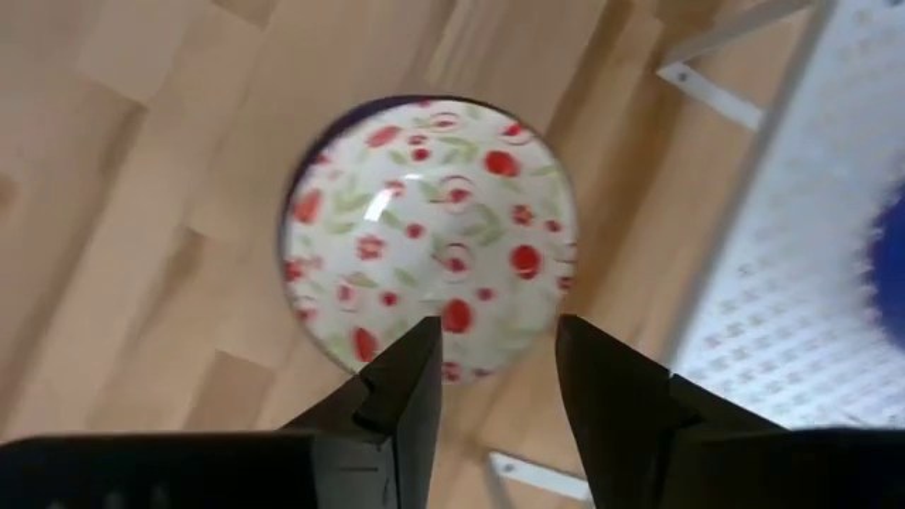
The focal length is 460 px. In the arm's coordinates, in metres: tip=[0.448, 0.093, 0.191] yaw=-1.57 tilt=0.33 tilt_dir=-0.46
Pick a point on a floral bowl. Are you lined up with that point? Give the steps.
Floral bowl: at (429, 231)
Where the gripper would land: (442, 276)
Gap right in the picture: about -0.007 m
Gap up in the picture: about 0.023 m
Picture right, in the arm's axes = (cos(yaw), sin(yaw)) = (cos(-1.57), sin(-1.57)) = (0.001, -1.000)
Picture up, in the arm's axes = (-sin(yaw), cos(yaw)) = (1.000, 0.001)
Move = gap right * picture right + gap up * picture up = -0.007 * (0.001, -1.000) + 0.023 * (1.000, 0.001) = (0.023, 0.007) m
Target = tip + move = (0.448, 0.093) + (0.023, 0.007) = (0.471, 0.100) m
Length of the move = sqrt(0.023^2 + 0.007^2) = 0.024 m
Lined up (within 0.02 m)? 0.024 >= 0.02, so no
